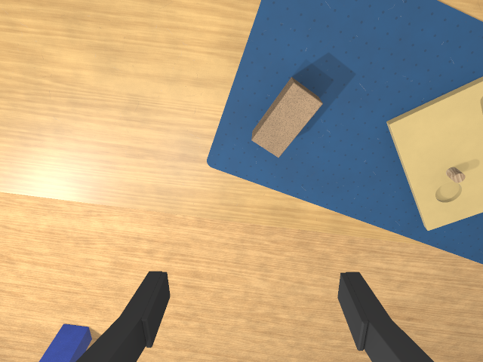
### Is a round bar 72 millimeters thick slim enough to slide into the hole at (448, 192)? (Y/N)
N

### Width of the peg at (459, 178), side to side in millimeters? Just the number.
15

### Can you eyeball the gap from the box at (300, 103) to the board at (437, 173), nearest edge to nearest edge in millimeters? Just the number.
100

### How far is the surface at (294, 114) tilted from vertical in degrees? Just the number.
90

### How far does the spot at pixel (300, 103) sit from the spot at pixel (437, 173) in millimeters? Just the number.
229

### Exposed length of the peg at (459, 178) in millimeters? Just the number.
18

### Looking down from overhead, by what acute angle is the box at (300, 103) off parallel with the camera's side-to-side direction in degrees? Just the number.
57

